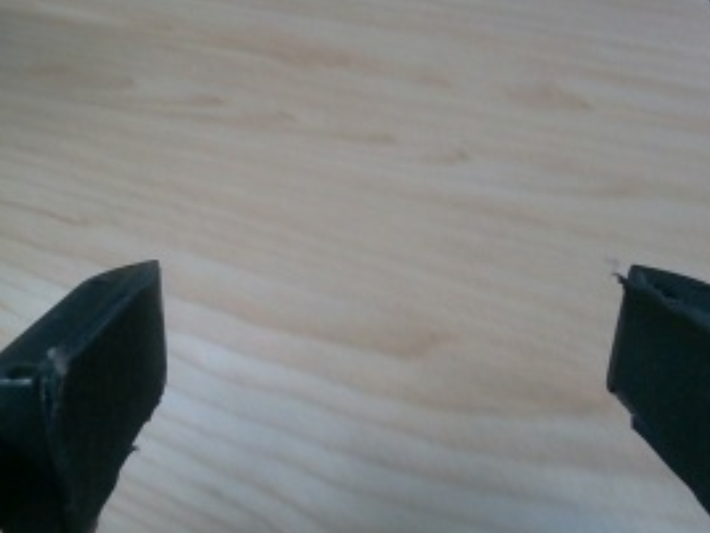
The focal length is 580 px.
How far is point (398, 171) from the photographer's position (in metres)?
0.234

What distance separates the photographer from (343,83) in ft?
0.933

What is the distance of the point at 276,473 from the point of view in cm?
14.4

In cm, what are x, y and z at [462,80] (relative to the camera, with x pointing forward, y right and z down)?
(28.9, 5.3, -9.2)

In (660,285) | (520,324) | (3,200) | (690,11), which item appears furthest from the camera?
(690,11)

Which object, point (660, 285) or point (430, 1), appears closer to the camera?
point (660, 285)

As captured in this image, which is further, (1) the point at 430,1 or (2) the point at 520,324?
(1) the point at 430,1

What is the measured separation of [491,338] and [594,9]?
0.904ft

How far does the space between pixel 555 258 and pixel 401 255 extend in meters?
0.053

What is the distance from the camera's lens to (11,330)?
17.1 cm

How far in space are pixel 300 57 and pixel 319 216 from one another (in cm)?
12.9

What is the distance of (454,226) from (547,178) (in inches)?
2.00

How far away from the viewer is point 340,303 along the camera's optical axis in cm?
18.4

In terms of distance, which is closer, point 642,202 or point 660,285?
point 660,285

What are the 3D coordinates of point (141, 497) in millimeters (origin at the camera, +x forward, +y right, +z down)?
(137, -52, 56)

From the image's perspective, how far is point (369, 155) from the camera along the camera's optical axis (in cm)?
24.1

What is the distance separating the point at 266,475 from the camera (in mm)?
143

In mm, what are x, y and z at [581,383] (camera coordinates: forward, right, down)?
(166, 64, 33)

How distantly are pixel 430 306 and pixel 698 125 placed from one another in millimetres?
170

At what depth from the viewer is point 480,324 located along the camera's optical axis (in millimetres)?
180

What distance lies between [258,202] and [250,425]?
9.4cm

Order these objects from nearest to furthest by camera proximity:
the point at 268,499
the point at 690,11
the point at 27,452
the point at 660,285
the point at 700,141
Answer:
the point at 27,452, the point at 660,285, the point at 268,499, the point at 700,141, the point at 690,11

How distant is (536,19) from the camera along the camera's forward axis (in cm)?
34.4
